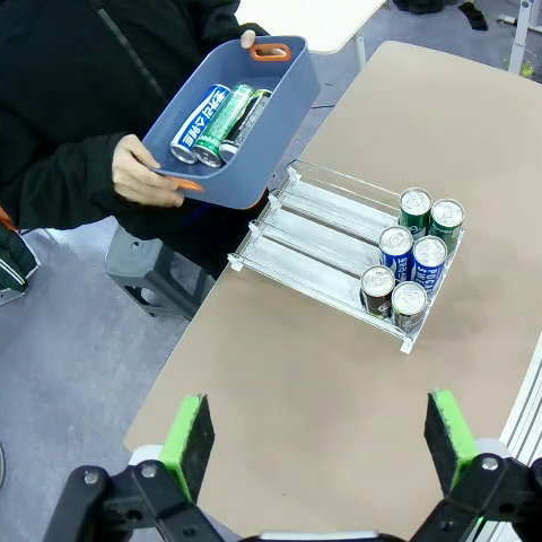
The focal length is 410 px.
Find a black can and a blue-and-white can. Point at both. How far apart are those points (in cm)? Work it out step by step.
Black can: at (377, 279), depth ≈ 60.2 cm
Blue-and-white can: at (184, 141), depth ≈ 58.2 cm
Offset across the image ≈ 36.4 cm
Depth offset = 60.2 - 58.2 = 2.0 cm
Straight-line distance = √(offset across the image² + depth offset²) = √(36.4² + 2.0²) = 36.5 cm
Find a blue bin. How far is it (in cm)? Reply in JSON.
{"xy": [234, 185], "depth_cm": 54.6}
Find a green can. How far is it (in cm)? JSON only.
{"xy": [207, 147], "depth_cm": 56.6}
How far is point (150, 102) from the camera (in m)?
0.63
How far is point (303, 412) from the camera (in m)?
0.66
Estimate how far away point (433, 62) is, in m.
0.93
